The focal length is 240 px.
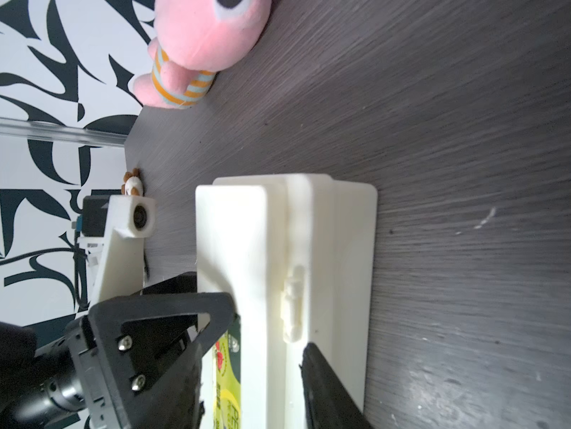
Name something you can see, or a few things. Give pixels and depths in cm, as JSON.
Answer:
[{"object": "dispenser", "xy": [249, 241], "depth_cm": 12.5}]

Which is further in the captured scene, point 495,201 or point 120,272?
point 120,272

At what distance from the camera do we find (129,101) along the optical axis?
22.81 inches

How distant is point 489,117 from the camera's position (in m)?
0.126

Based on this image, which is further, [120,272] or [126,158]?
[126,158]

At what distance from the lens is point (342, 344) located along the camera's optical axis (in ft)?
0.501

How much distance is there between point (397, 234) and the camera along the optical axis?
0.524 feet

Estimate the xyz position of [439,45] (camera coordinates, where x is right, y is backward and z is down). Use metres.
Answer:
(0.082, -0.138, -0.085)

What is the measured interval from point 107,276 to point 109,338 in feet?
0.143

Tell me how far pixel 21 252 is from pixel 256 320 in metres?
0.796

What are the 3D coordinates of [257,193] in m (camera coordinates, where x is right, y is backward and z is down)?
(-0.014, -0.117, -0.010)

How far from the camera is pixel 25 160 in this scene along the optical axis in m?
0.566

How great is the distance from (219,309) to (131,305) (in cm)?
4.9

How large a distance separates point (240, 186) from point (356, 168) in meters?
0.090

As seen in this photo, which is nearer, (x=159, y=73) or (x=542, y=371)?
(x=542, y=371)

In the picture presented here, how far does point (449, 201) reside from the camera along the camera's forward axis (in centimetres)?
13.9

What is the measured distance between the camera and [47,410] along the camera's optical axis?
148 millimetres

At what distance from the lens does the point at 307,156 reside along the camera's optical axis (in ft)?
0.683
